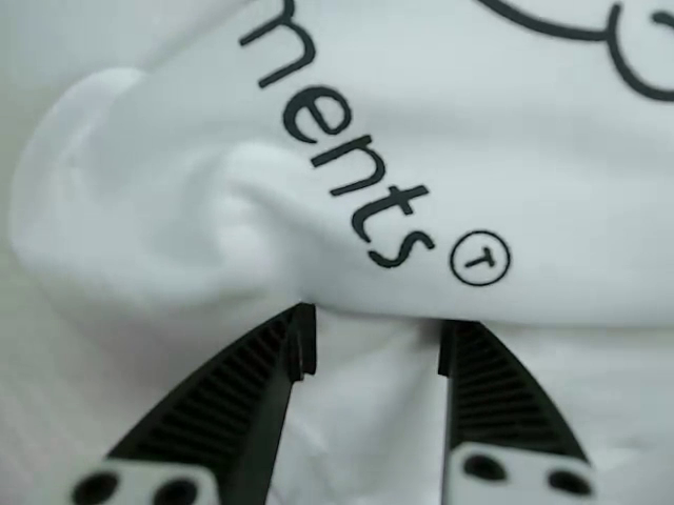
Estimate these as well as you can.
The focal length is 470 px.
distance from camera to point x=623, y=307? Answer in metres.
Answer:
0.119 metres.
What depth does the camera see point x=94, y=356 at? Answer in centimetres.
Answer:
12.9 centimetres.
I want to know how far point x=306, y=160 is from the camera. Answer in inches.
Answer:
4.4 inches.
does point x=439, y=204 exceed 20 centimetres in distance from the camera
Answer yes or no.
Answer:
No.
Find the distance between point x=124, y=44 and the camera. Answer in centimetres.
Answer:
10.6 centimetres.
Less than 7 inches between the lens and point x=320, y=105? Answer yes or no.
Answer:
Yes.
